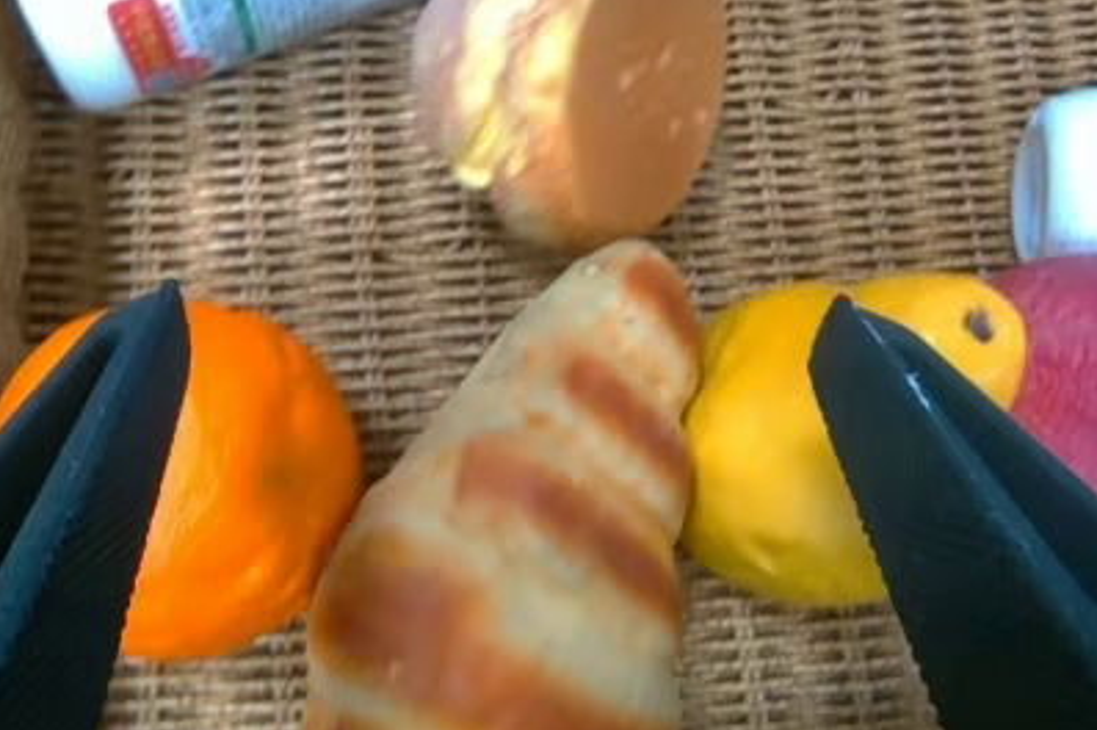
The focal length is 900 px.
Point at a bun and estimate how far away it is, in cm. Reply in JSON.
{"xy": [578, 67], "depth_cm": 18.6}
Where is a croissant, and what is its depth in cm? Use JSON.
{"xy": [509, 579], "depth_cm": 15.7}
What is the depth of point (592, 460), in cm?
16.5
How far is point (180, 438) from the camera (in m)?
0.15
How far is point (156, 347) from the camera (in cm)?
11.3
